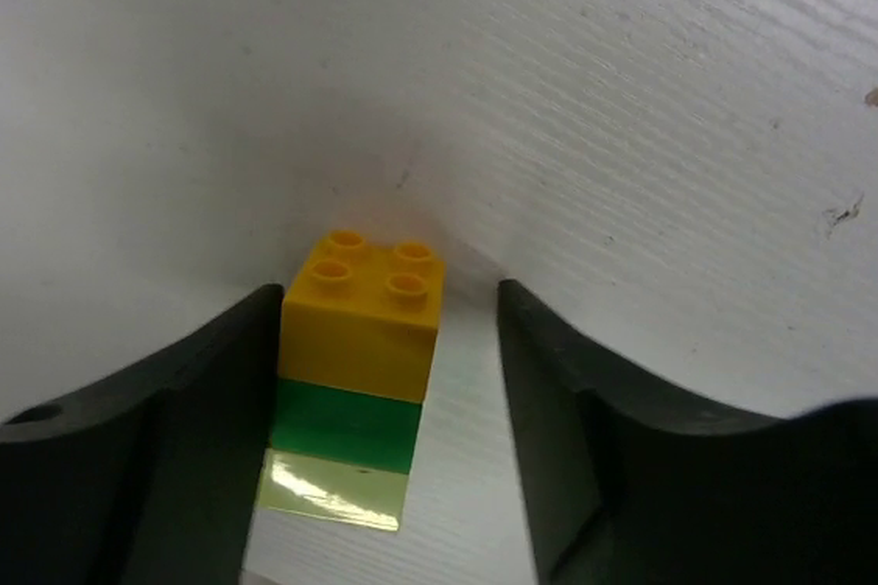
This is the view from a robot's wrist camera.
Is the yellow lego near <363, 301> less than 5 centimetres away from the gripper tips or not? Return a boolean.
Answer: true
